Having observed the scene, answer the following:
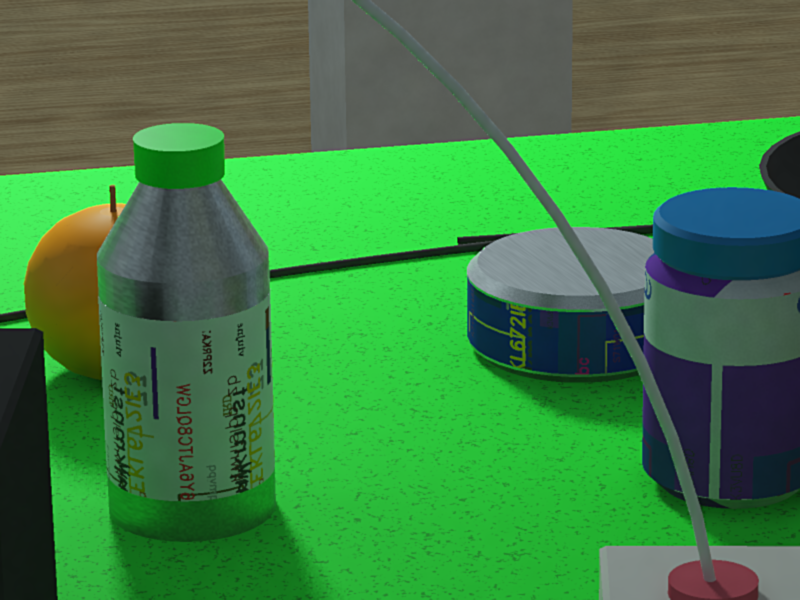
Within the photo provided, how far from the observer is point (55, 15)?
4.398 metres

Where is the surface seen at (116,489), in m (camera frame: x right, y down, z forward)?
(-0.096, 0.064, 1.094)

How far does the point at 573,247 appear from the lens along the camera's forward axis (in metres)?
0.933

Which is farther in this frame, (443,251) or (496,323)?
(443,251)

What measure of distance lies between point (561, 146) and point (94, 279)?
1.169 feet

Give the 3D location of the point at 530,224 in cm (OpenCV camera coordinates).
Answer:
(5.6, -3.2, 138.2)

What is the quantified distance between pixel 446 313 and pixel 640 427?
0.447 feet

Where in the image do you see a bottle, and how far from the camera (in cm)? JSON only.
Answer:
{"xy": [186, 348], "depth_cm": 106.1}

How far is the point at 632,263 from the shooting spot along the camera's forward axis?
123.4cm

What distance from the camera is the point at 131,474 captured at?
1084 millimetres

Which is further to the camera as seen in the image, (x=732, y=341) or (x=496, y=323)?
(x=496, y=323)

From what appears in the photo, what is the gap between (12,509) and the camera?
0.941 meters

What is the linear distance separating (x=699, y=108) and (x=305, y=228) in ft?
8.626

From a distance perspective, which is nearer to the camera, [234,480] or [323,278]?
[234,480]

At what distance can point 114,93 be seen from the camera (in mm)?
4057

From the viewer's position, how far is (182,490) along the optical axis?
3.541 ft

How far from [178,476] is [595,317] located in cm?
19.8

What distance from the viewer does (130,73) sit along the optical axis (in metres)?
4.138
